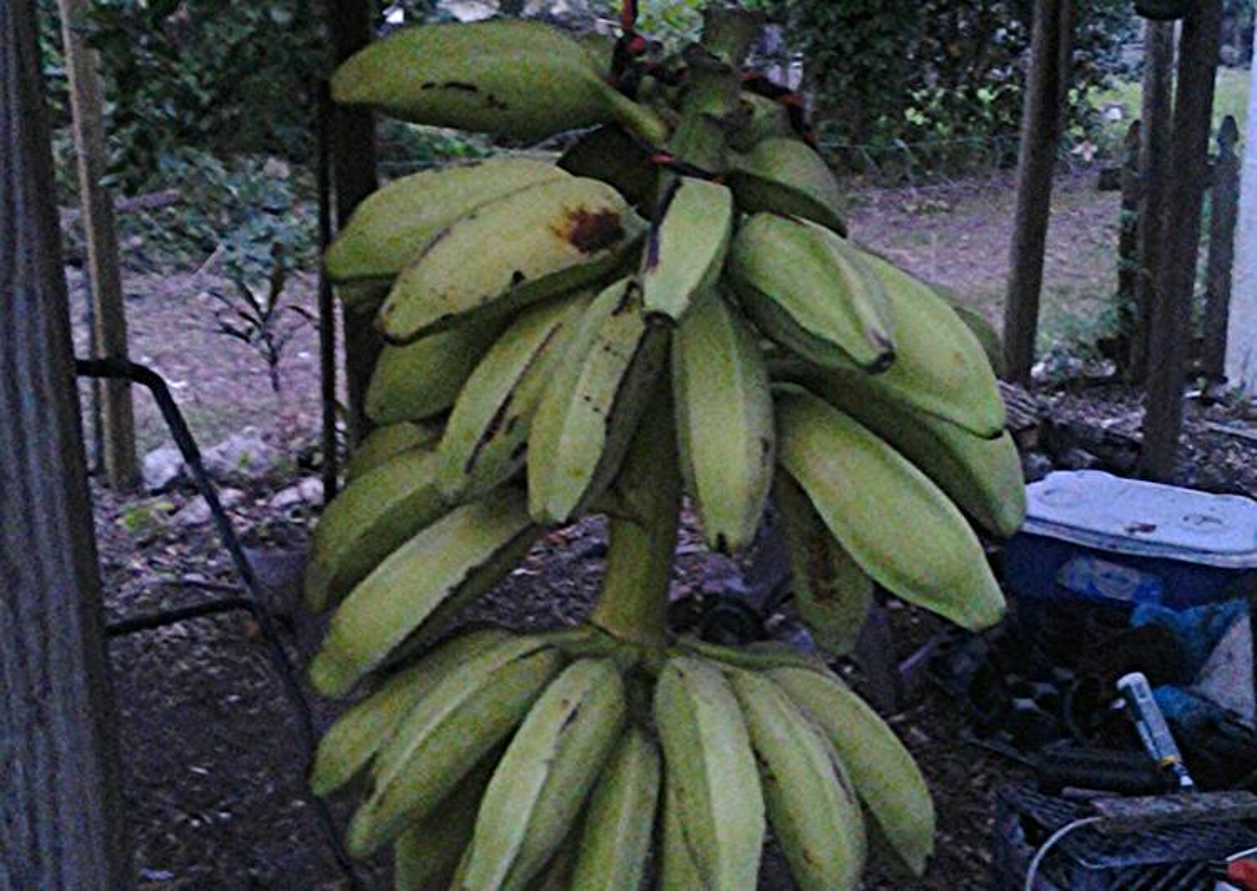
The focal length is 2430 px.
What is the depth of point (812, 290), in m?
1.142
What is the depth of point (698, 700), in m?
1.212
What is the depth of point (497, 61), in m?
1.217
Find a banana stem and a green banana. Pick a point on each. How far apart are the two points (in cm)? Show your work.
Banana stem: pixel (641, 533), depth ~ 126.1 cm
Green banana: pixel (489, 82), depth ~ 121.8 cm
Offset in the image plane ~ 24.0 cm
Depth offset = 126.1 - 121.8 = 4.3 cm
Straight-line distance = sqrt(offset in the image plane**2 + depth offset**2) = sqrt(24.0**2 + 4.3**2) = 24.4 cm
